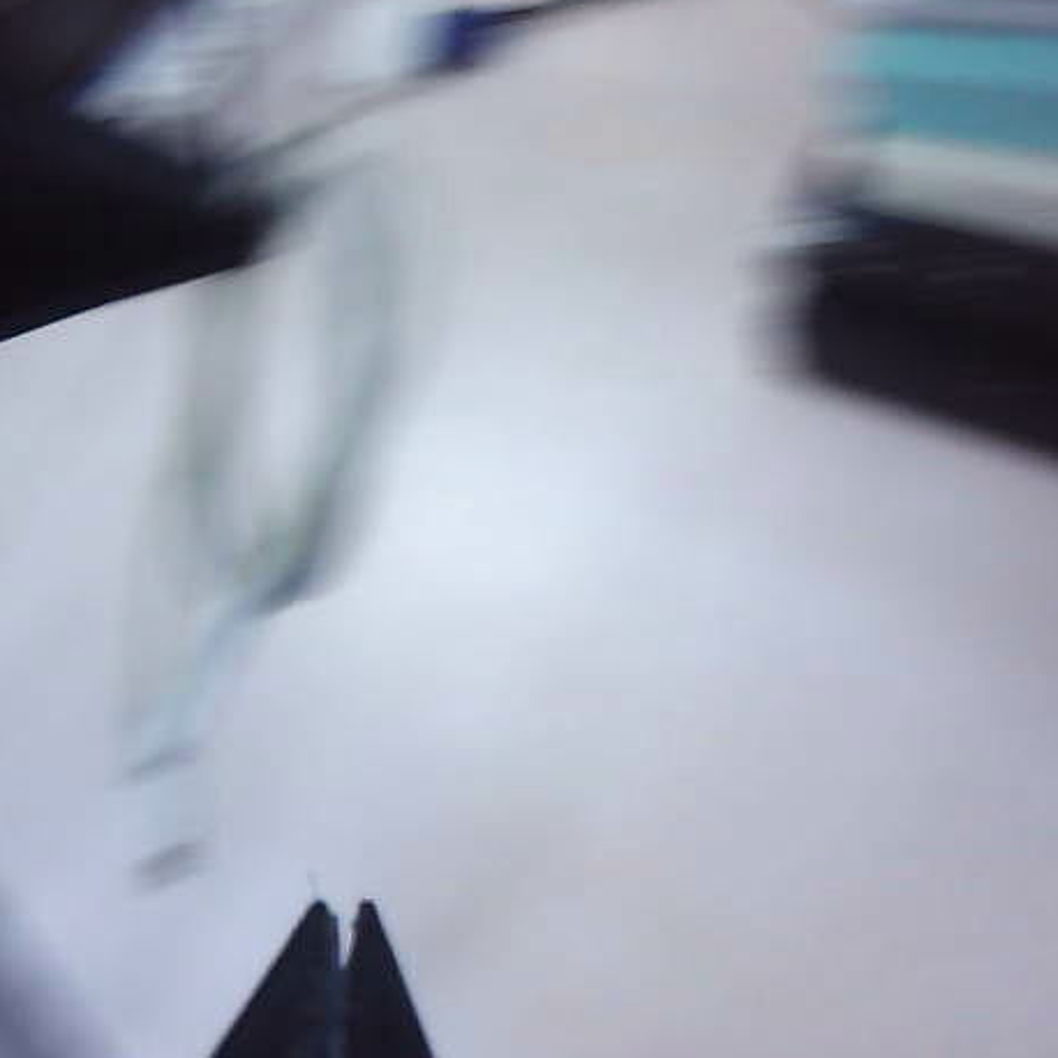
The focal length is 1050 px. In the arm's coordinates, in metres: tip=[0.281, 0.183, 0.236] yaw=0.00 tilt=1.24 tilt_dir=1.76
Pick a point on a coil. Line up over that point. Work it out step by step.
Coil: at (273, 451)
Where the gripper would land: below the picture
Offset right in the picture ≈ -0.186 m
Offset up in the picture ≈ 0.264 m
Picture right, in the arm's axes = (cos(yaw), sin(yaw)) = (cos(0.00), sin(0.00)) = (1.000, 0.000)
Picture up, in the arm's axes = (-sin(yaw), cos(yaw)) = (0.000, 1.000)
Move = offset right × picture right + offset up × picture up = -0.186 × (1.000, 0.000) + 0.264 × (0.000, 1.000) = (-0.186, 0.264) m
Target = tip + move = (0.281, 0.183) + (-0.186, 0.264) = (0.095, 0.447) m
Distance to move = √((-0.186)² + 0.264²) = 0.323 m
Lined up before moving (within 0.02 m)? 0.323 ≥ 0.02, so no
